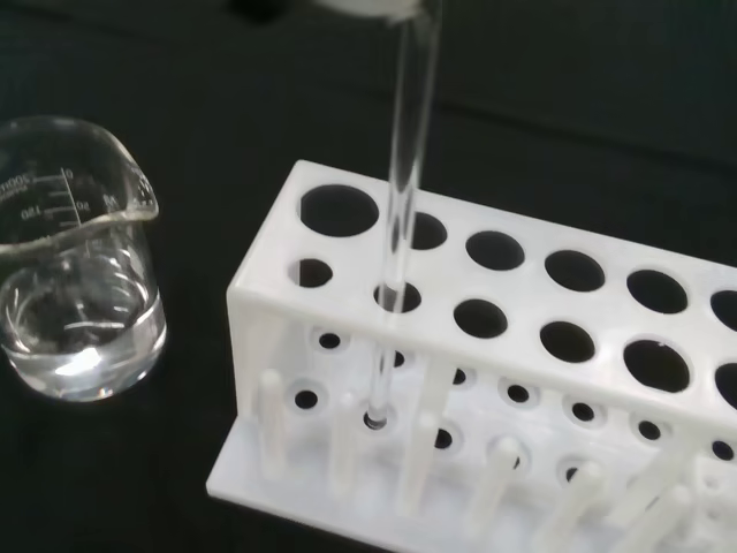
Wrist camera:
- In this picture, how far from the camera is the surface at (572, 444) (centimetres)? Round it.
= 30
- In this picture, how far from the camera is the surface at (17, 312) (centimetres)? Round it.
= 27
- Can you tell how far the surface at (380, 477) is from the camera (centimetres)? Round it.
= 28
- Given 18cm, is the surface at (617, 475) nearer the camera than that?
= Nope
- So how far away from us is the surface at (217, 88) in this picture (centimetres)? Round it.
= 44
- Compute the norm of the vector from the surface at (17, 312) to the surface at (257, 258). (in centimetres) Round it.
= 10
